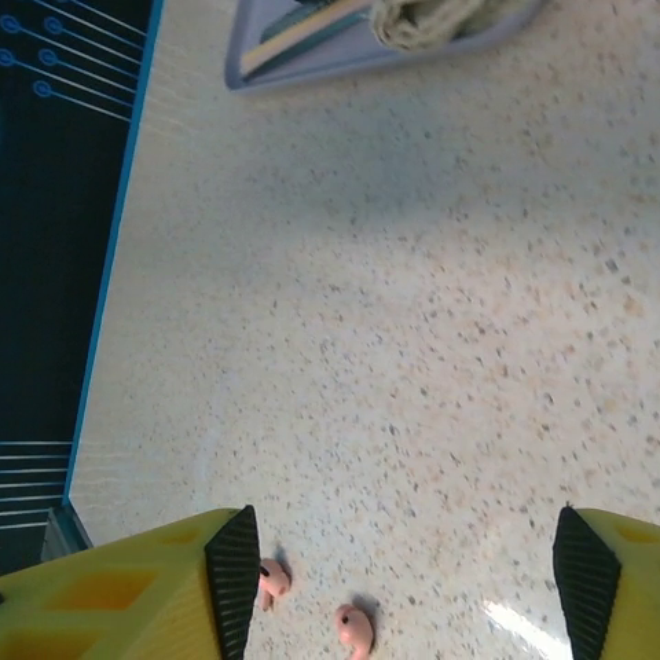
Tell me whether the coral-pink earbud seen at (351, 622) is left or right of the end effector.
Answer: left
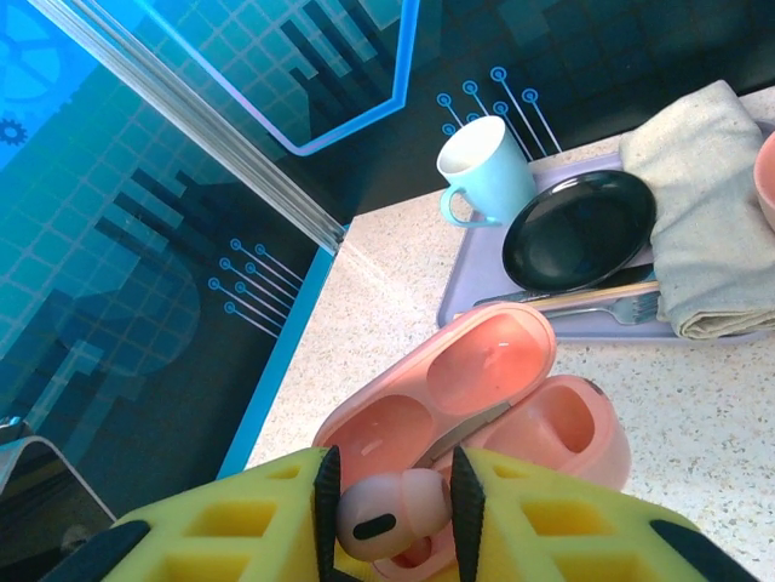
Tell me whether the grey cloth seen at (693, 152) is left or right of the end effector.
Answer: right
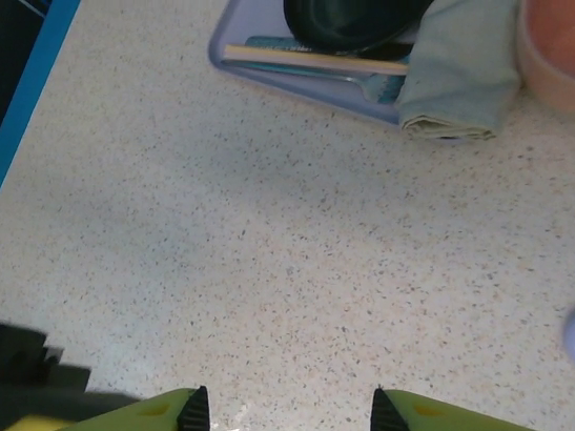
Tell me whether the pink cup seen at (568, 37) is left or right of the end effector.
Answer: right
